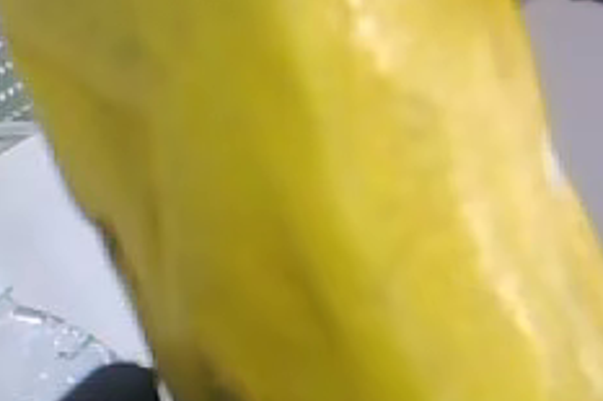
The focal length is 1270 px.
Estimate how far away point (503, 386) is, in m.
0.097
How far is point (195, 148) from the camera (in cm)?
9.3
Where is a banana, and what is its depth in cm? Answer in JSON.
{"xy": [260, 16], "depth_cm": 8.8}
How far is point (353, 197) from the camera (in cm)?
9.0
